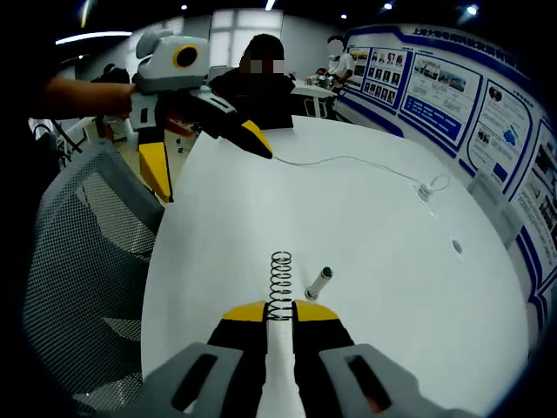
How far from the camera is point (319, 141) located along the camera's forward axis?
0.511 metres

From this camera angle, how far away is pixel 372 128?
2.764 meters

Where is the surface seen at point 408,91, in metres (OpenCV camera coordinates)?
(1.817, -1.784, 1.683)

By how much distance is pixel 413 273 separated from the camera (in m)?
0.227

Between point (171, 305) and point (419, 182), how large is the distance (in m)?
0.659

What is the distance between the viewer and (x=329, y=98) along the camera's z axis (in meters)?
2.079

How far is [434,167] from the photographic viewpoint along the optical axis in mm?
607

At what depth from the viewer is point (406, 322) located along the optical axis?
0.172m

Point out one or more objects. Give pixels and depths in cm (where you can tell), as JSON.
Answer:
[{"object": "spring", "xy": [279, 280]}, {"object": "pin", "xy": [318, 283], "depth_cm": 16.9}]

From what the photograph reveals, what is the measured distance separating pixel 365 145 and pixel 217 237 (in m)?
0.571

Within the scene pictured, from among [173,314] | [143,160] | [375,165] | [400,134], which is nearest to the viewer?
[143,160]

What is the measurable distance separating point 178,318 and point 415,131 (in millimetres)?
2860

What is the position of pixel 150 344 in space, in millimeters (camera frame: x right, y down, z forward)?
(-143, 141, 123)

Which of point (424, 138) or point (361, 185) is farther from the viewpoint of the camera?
point (424, 138)

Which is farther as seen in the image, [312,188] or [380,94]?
[380,94]

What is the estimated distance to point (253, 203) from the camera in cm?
29.2

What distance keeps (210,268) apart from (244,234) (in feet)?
0.223

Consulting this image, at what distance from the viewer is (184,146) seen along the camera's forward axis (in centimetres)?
193.0
